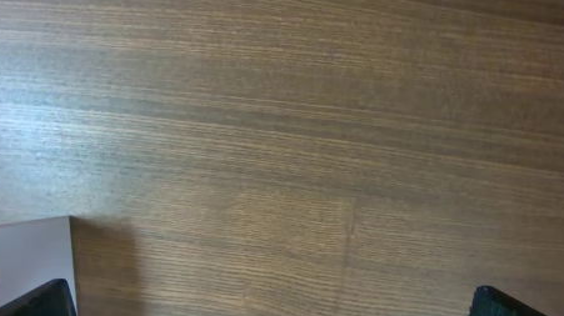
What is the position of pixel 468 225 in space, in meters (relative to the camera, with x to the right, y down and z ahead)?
(0.147, 0.053, 0.322)

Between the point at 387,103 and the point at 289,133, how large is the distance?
0.083 metres

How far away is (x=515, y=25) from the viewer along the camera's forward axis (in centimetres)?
32.9

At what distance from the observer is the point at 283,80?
0.335 m

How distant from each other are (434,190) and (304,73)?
0.464 feet

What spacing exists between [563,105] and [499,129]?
0.054 metres

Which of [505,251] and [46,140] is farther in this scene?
[46,140]

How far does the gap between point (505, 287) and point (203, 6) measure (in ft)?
1.099

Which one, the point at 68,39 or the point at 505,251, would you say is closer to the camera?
the point at 505,251

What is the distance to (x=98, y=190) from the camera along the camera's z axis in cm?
33.7

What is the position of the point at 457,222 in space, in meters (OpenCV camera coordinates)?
(0.139, 0.051, 0.322)

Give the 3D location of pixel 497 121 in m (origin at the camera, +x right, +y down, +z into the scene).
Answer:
(0.173, -0.029, 0.326)

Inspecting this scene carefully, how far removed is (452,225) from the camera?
322 mm

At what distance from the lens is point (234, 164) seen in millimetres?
333

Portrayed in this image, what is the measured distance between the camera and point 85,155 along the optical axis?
33.9 cm

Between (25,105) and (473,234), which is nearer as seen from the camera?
(473,234)

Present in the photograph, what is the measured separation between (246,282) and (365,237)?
102 millimetres

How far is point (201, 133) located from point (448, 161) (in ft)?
0.660

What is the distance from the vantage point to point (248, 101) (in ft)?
1.101

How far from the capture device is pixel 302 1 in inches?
13.32

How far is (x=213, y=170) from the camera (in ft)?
1.094
